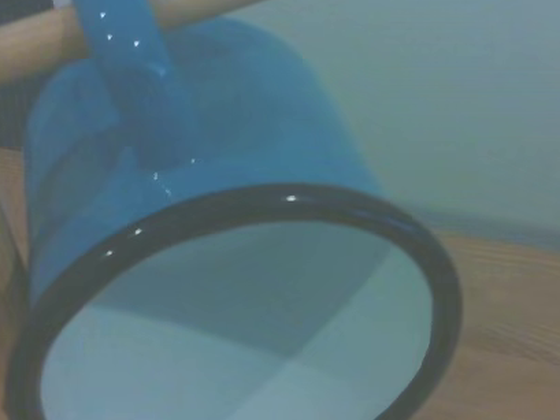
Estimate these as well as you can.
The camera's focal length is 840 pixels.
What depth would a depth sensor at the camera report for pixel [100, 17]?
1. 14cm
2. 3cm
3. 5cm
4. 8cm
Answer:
1
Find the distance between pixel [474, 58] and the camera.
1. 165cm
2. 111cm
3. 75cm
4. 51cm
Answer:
3
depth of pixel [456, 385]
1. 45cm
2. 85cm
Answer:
1
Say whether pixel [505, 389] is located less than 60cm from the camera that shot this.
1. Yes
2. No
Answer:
1
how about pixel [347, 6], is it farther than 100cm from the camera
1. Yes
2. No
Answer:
2
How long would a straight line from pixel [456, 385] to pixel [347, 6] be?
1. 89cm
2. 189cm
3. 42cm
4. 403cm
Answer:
3
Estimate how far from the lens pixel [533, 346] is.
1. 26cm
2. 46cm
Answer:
2
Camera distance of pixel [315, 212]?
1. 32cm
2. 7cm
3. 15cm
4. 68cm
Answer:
3
